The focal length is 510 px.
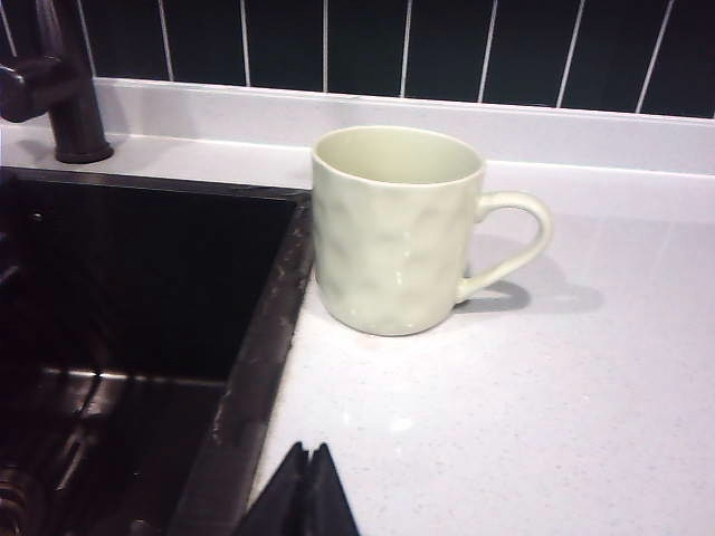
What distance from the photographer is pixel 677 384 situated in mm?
258

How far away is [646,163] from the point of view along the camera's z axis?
1.703 feet

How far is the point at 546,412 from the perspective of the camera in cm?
23.8

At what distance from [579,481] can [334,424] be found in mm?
103

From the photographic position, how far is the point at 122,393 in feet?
1.546

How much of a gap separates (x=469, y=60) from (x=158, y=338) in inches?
15.75

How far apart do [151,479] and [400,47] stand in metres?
0.437

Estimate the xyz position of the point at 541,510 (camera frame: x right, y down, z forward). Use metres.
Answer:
(0.068, 0.094, 0.196)

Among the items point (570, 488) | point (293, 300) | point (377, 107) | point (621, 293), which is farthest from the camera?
point (377, 107)

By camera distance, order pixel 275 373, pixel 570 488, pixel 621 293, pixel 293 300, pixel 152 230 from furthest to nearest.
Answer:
1. pixel 152 230
2. pixel 621 293
3. pixel 293 300
4. pixel 275 373
5. pixel 570 488

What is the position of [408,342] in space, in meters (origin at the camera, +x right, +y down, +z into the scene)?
(0.024, 0.041, 0.275)

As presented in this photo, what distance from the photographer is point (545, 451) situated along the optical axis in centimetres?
21.9

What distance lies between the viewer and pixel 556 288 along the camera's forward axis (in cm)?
32.9

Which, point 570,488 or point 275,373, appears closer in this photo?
point 570,488

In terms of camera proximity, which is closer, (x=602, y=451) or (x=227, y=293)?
(x=602, y=451)

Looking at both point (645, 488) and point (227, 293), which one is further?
point (227, 293)

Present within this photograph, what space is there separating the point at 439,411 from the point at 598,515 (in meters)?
0.073

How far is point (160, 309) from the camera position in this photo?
471 mm

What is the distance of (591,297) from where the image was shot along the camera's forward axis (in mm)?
322

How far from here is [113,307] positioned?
470 mm

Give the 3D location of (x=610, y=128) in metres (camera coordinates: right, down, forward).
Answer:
(0.244, -0.136, 0.505)

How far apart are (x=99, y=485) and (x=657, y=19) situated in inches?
24.37

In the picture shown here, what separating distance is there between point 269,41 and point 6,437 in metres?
0.420
